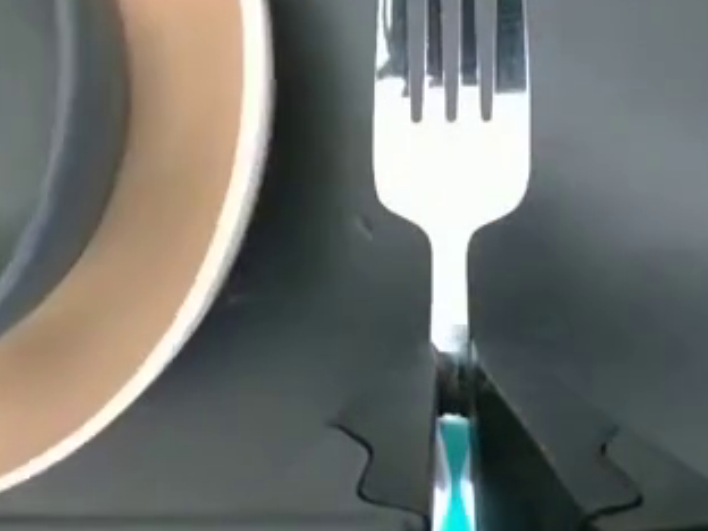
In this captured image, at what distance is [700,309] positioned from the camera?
19.7cm

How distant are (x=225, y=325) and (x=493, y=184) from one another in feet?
0.436

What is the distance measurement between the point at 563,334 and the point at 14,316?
0.462 ft

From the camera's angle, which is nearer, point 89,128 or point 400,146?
point 400,146

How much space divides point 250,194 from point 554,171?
0.282 ft

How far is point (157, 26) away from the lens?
0.198 m

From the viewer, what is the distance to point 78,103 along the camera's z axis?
0.477ft

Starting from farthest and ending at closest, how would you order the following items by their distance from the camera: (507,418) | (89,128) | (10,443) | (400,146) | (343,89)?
(343,89), (10,443), (89,128), (400,146), (507,418)

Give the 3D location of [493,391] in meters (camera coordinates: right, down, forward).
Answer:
(0.016, 0.014, 0.083)

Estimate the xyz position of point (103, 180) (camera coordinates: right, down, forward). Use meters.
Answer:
(-0.057, -0.019, 0.166)

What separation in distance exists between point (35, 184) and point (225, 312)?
70 mm

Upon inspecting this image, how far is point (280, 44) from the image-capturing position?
21.3 centimetres

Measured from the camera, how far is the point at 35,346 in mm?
197

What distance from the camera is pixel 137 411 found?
0.770ft

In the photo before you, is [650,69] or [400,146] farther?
[650,69]

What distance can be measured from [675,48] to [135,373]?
16.4 cm

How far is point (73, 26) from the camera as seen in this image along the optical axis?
5.54 inches

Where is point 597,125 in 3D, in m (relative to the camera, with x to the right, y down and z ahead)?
(0.068, -0.039, 0.198)

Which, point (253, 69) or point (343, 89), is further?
point (343, 89)

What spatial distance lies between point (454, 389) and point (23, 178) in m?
0.178

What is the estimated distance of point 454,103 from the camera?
11.3 centimetres

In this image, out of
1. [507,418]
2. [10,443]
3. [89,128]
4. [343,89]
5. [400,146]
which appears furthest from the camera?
[343,89]

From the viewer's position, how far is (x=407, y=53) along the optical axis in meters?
0.116
